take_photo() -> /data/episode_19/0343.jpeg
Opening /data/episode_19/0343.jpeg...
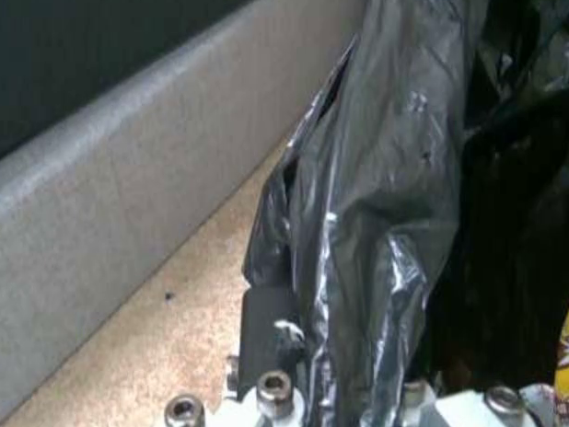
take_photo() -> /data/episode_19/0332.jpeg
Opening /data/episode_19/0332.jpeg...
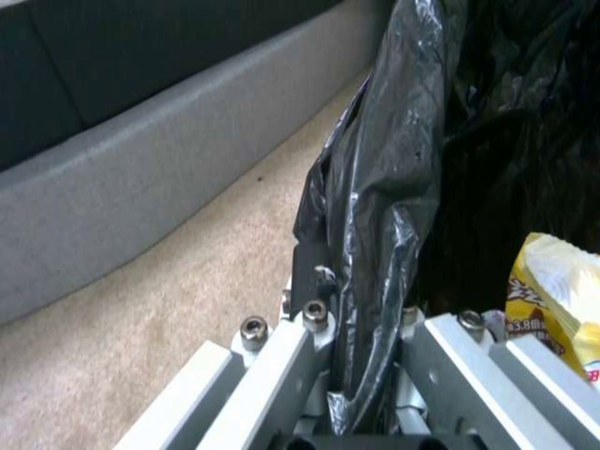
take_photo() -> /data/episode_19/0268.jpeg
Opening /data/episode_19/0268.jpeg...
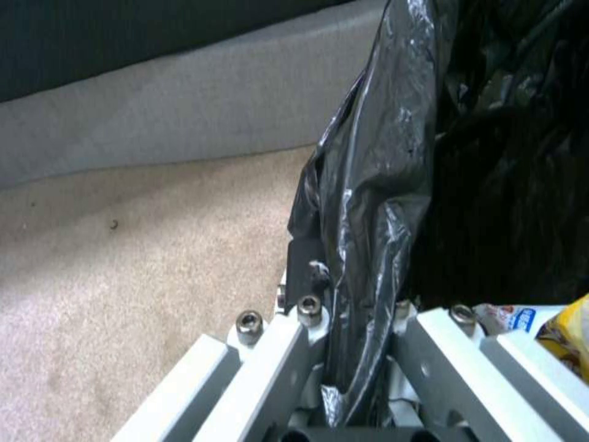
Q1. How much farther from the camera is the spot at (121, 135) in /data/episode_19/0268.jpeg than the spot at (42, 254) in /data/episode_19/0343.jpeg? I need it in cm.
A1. 13.1

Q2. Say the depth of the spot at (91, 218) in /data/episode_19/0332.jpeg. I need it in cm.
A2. 45.2

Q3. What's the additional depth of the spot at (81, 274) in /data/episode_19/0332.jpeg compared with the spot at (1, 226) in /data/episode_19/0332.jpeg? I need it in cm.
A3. 9.4

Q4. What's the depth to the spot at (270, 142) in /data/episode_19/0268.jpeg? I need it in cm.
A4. 53.3

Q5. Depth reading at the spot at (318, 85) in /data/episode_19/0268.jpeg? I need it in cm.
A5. 47.0

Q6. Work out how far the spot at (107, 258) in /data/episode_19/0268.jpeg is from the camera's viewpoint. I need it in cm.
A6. 47.2

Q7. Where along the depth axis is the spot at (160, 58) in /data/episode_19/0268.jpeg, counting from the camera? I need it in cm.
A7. 42.4

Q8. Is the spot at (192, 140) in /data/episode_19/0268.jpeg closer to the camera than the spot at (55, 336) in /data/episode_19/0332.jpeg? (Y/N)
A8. N

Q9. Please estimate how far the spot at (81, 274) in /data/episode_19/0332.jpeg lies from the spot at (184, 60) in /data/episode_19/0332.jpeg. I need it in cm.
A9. 30.7

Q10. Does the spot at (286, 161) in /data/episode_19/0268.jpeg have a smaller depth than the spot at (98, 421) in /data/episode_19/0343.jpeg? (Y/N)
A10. N

